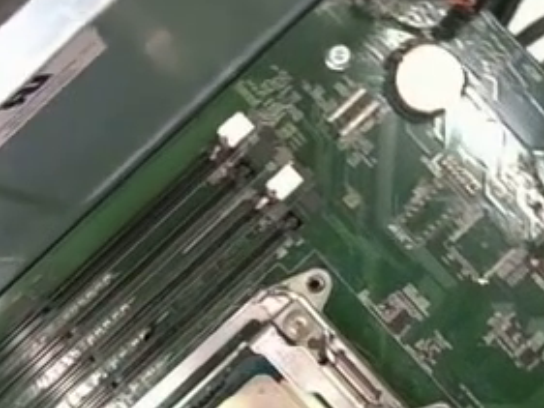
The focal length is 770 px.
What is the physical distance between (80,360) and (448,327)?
11.3 centimetres

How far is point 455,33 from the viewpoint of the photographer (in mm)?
243

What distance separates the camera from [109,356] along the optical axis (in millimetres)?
229

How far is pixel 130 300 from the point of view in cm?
23.1

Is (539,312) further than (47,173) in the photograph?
Yes

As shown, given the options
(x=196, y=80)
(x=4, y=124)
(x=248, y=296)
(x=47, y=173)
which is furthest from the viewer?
(x=248, y=296)

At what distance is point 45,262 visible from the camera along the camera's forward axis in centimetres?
23.0

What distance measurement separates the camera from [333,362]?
0.750 feet

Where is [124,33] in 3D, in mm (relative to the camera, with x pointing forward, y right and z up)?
(134, -26, 30)

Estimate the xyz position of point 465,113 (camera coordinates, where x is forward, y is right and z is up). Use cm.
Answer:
(24.1, 5.9, 2.7)

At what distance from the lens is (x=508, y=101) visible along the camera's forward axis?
242 millimetres

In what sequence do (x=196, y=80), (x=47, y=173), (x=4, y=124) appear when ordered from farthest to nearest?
(x=196, y=80), (x=47, y=173), (x=4, y=124)

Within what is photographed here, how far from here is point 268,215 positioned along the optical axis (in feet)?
0.766

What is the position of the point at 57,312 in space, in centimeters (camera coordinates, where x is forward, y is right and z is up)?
(22.9, -6.6, -3.3)

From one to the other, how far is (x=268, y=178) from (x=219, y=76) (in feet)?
0.110

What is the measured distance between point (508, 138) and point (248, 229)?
8.4cm

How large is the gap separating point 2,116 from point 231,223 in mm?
116

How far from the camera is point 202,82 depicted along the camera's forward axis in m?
0.220

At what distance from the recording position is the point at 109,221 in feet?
0.763

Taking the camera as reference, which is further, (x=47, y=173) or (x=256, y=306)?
(x=256, y=306)

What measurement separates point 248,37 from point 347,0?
0.127 feet

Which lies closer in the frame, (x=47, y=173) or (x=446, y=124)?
(x=47, y=173)

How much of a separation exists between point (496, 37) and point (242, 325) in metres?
0.117
